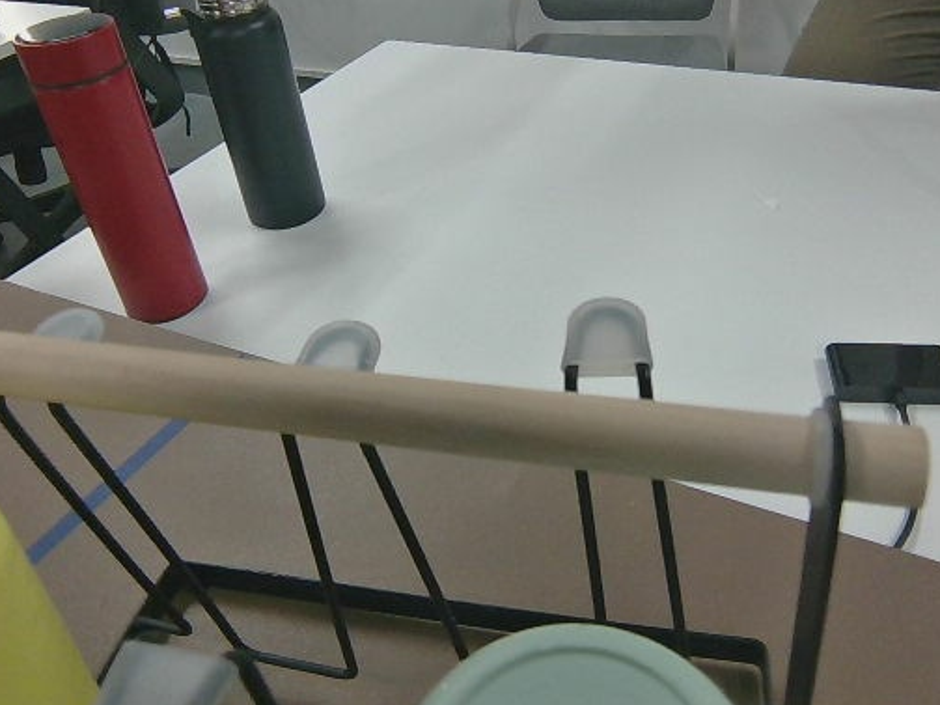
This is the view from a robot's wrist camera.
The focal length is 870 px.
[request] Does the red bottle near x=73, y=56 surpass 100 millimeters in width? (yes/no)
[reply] no
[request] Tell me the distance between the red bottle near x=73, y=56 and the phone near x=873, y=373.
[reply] around 546 millimeters
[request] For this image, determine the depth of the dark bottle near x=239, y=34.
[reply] around 679 millimeters
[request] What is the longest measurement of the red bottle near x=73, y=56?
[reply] around 228 millimeters
